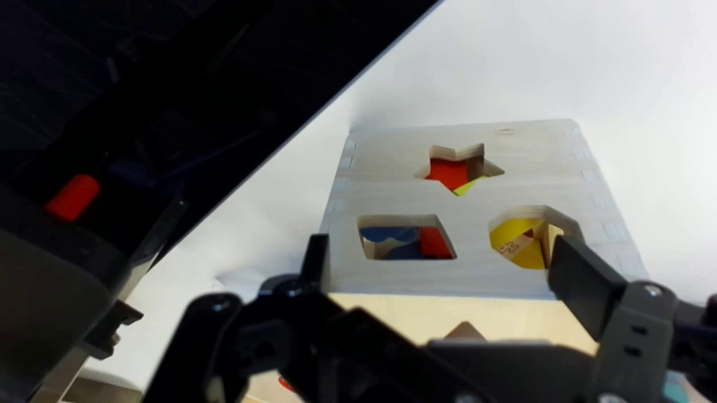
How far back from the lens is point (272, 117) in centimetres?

115 cm

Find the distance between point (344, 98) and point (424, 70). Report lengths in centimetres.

5 cm

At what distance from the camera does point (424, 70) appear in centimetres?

24 cm

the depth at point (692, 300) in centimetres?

35 cm

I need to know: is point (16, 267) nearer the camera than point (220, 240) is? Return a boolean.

True

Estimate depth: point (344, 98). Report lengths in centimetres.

26 cm

